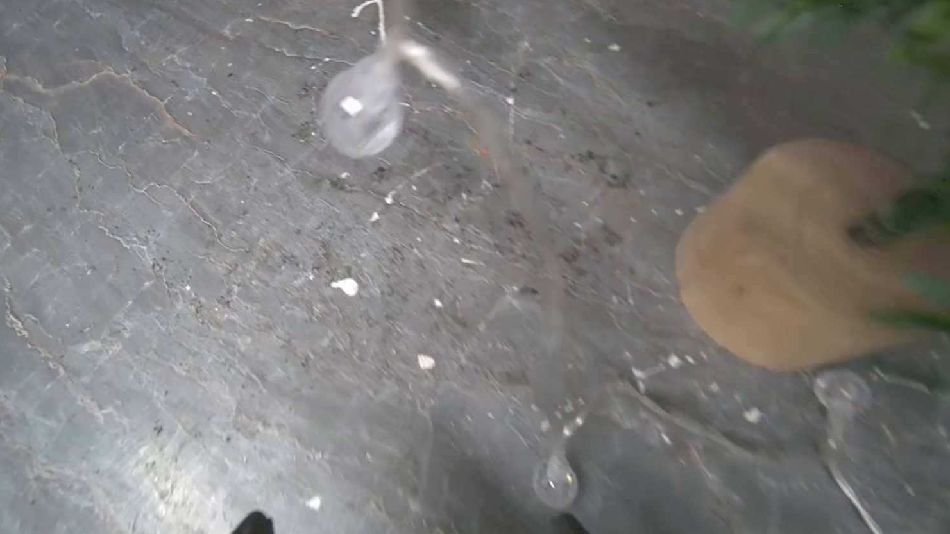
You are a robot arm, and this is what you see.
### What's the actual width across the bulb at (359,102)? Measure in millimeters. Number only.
47

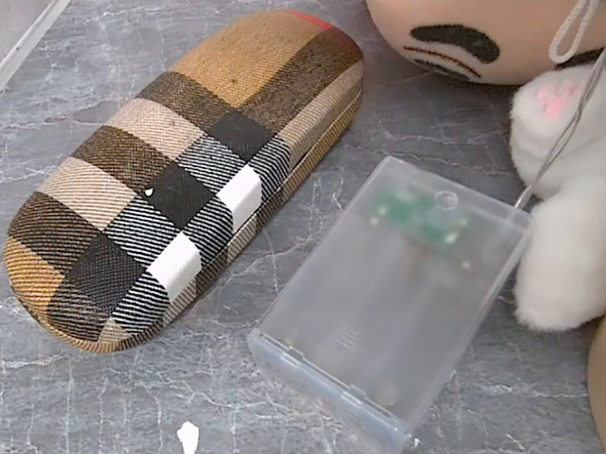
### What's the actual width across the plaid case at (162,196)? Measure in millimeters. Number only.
62

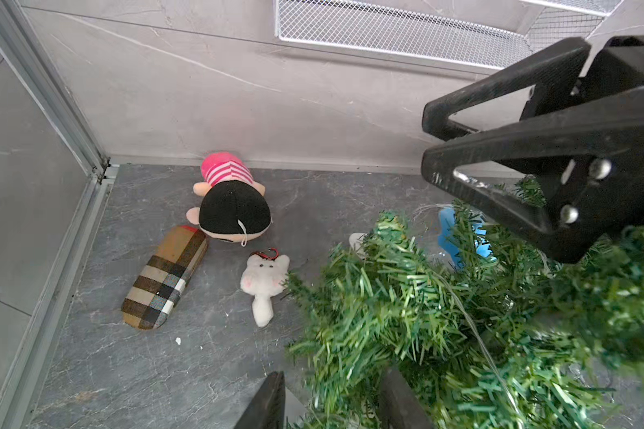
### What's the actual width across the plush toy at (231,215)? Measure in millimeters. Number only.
146

